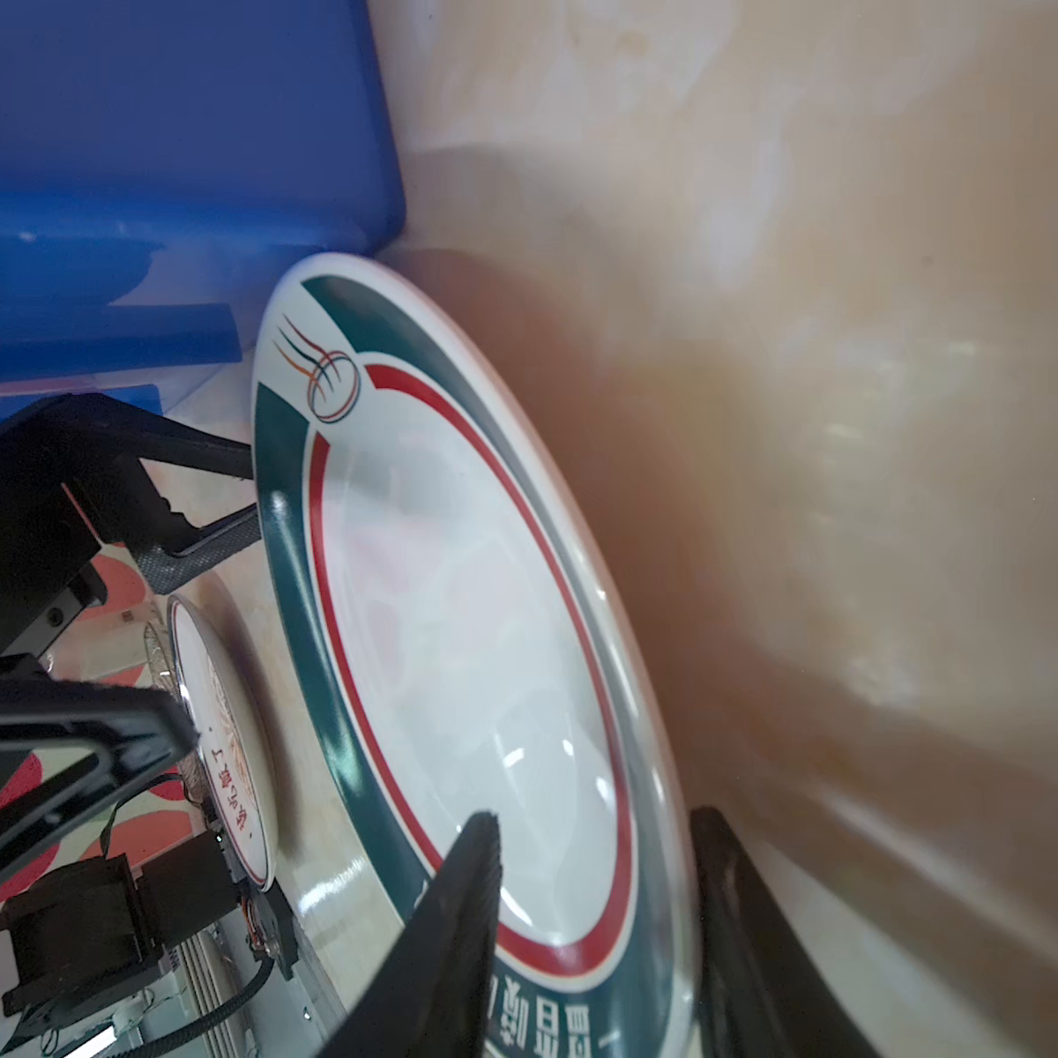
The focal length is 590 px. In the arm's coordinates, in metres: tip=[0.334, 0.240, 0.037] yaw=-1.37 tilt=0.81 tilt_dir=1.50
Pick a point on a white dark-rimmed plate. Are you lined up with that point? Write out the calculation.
White dark-rimmed plate: pixel (460, 641)
Going straight down, the gripper lands at: (674, 770)
Gap right in the picture ≈ -0.057 m
Gap up in the picture ≈ 0.007 m
Picture right, in the arm's axes = (cos(yaw), sin(yaw)) = (cos(-1.37), sin(-1.37)) = (0.199, -0.980)
Picture up, in the arm's axes = (-sin(yaw), cos(yaw)) = (0.980, 0.199)
Move = gap right · picture right + gap up · picture up = -0.057 · (0.199, -0.980) + 0.007 · (0.980, 0.199) = (-0.004, 0.057) m
Target = tip + move = (0.334, 0.240) + (-0.004, 0.057) = (0.330, 0.297) m
Distance to move = √((-0.004)² + 0.057²) = 0.057 m
Lined up (within 0.02 m)? 0.057 ≥ 0.02, so no
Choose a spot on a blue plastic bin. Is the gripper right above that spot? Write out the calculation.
Blue plastic bin: pixel (37, 189)
Going straight down, the gripper lands at: (674, 770)
Gap right in the picture ≈ -0.069 m
Gap up in the picture ≈ 0.093 m
Picture right, in the arm's axes = (cos(yaw), sin(yaw)) = (cos(-1.37), sin(-1.37)) = (0.199, -0.980)
Picture up, in the arm's axes = (-sin(yaw), cos(yaw)) = (0.980, 0.199)
Move = gap right · picture right + gap up · picture up = -0.069 · (0.199, -0.980) + 0.093 · (0.980, 0.199) = (0.077, 0.086) m
Target = tip + move = (0.334, 0.240) + (0.077, 0.086) = (0.411, 0.326) m
Distance to move = √(0.077² + 0.086²) = 0.115 m
Lined up (within 0.02 m)? 0.115 ≥ 0.02, so no
